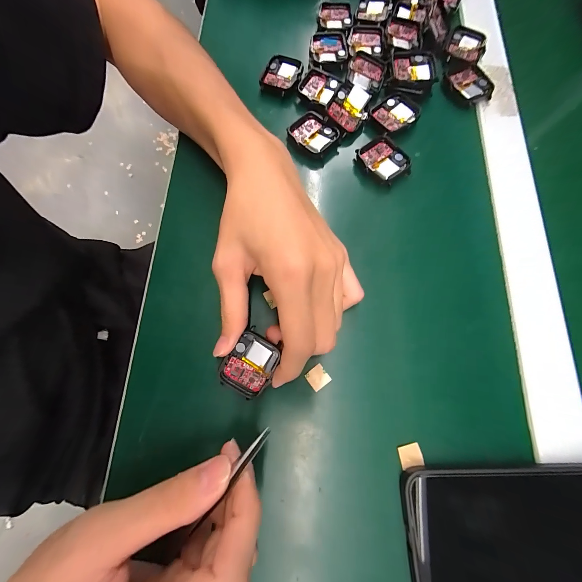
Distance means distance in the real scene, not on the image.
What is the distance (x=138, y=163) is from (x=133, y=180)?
0.09 meters

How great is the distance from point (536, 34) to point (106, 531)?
116.9 centimetres

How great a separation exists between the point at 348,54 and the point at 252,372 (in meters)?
0.33

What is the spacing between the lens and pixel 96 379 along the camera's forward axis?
1.085 feet

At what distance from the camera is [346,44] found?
0.26m

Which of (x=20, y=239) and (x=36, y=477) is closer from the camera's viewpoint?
(x=20, y=239)

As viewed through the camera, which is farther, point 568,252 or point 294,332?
point 568,252

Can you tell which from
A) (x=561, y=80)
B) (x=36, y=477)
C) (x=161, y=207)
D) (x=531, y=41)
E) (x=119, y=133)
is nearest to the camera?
(x=36, y=477)

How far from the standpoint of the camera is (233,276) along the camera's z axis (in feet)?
0.57

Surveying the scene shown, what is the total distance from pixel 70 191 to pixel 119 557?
140.1cm

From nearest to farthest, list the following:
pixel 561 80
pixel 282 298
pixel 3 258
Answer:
pixel 282 298, pixel 3 258, pixel 561 80

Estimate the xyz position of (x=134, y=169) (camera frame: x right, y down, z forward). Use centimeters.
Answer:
(-68.5, -53.1, 111.4)

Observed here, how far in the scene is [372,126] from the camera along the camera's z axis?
24.4cm

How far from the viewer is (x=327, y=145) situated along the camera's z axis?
23.7 centimetres

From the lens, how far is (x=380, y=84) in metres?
0.26

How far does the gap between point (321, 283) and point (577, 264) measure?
88.0 cm

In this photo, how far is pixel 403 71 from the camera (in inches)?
9.70

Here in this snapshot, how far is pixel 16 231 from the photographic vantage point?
24.3 centimetres

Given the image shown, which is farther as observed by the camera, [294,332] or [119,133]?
[119,133]

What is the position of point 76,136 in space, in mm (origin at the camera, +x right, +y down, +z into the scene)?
(-973, -699, 1152)

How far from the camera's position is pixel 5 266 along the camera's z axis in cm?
24.8

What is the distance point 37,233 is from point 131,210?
0.97 metres

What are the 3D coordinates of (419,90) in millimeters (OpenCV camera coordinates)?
(125, -196, 248)
